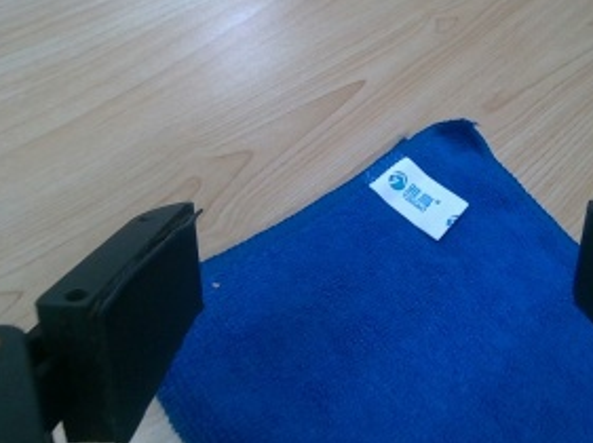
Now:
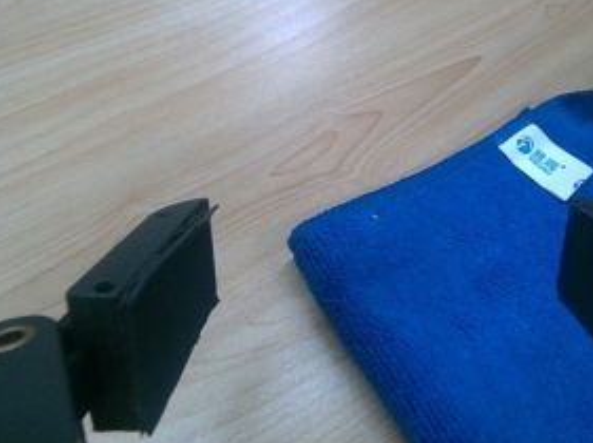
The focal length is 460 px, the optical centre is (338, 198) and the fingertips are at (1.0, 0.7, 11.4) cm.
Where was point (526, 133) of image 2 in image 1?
[399, 169]
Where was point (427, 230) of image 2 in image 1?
[283, 290]
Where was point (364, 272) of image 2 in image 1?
[198, 353]
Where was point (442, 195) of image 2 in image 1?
[303, 246]
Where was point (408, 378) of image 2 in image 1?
out of view
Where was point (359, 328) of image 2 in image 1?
[187, 421]
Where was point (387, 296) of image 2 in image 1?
[225, 376]
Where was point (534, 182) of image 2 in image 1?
[408, 221]
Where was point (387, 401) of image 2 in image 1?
out of view
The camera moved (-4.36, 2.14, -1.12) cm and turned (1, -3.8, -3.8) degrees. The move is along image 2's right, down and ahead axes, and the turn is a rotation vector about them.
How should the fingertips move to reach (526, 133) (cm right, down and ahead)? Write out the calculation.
In image 1: (399, 169)
Lens distortion: small
Without the rotation = (399, 169) rotated by (-1, 3.8, 3.8) degrees = (432, 182)
Parallax in x = 432 - 526 = -94 px
Pixels from centre = 432 - 338 = 94 px
Depth = (focal length × move right - pixels from centre × move ahead) / parallax = (460 × (-4.36) - 94 × (-1.12)) / (-94) = (-2005.6 - (-105.28)) / (-94) = -1900.32 / (-94) = 20.2 cm
Right of the camera = (x - centre x) × depth / focal length = (526 - 338) × 20.2 / 460 = 8.3 cm
Down from the camera = (y - centre y) × depth / focal length = (133 - 198) × 20.2 / 460 = -2.9 cm
From the fingertips = (right, down, depth) - fingertips = (8.3, -2.9, 20.2) - (1.0, 0.7, 11.4) = (7.3, -3.6, 8.8) cm
Between the fingers? no
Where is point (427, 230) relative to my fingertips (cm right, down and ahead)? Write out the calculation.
In image 1: (283, 290)
Lens distortion: small
Without the rotation = (283, 290) rotated by (-1, 3.8, 3.8) degrees = (307, 295)
Parallax in x = 307 - 427 = -120 px
Pixels from centre = 307 - 338 = -31 px
Depth = (focal length × move right - pixels from centre × move ahead) / parallax = (460 × (-4.36) - (-31) × (-1.12)) / (-120) = (-2005.6 - 34.72) / (-120) = -2040.32 / (-120) = 17.0 cm
Right of the camera = (x - centre x) × depth / focal length = (427 - 338) × 17.0 / 460 = 3.3 cm
Down from the camera = (y - centre y) × depth / focal length = (230 - 198) × 17.0 / 460 = 1.2 cm
From the fingertips = (right, down, depth) - fingertips = (3.3, 1.2, 17.0) - (1.0, 0.7, 11.4) = (2.3, 0.5, 5.6) cm
Between the fingers? no
